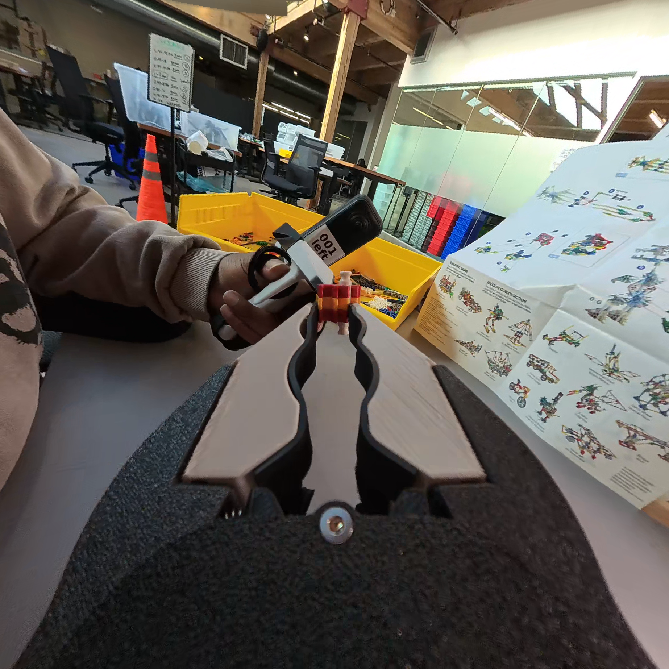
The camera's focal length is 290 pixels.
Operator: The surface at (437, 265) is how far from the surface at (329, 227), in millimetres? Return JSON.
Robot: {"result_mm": 415}
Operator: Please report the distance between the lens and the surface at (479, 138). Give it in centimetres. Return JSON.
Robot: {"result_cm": 422.6}
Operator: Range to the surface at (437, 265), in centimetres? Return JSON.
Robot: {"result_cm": 64.5}
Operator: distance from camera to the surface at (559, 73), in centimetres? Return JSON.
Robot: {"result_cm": 330.2}
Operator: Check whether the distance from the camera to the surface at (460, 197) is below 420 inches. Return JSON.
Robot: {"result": true}
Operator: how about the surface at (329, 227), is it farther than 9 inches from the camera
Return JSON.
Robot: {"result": true}
